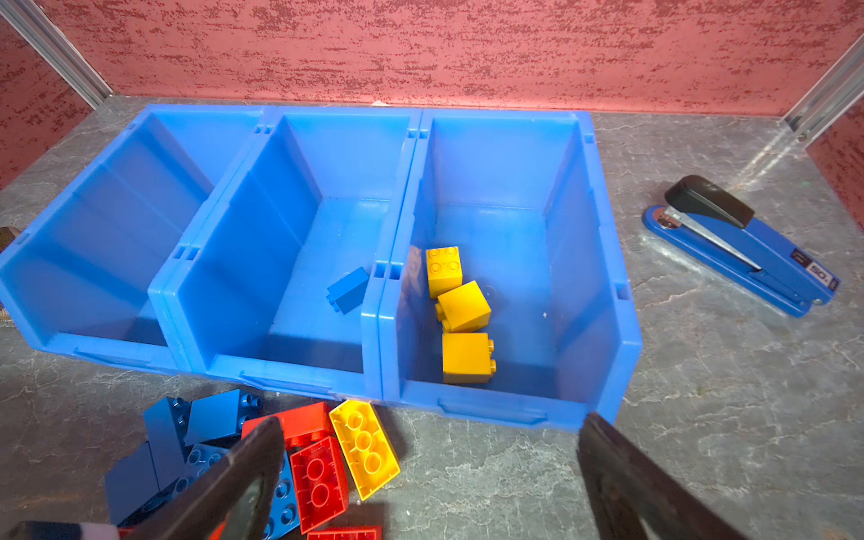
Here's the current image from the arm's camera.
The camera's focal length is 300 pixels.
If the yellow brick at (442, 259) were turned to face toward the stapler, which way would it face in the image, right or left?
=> right
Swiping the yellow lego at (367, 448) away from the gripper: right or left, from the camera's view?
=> left
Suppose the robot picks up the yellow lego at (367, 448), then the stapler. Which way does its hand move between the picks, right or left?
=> right
